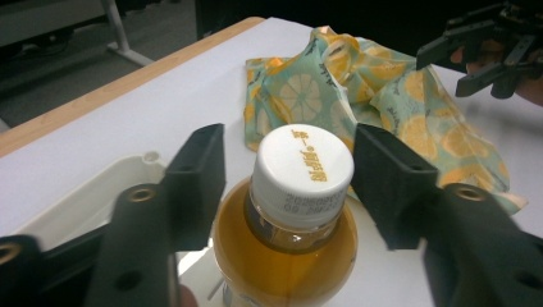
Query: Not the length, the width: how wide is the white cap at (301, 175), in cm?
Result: 2.7
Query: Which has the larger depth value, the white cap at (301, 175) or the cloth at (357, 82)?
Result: cloth
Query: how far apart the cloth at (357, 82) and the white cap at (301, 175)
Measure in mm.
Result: 305
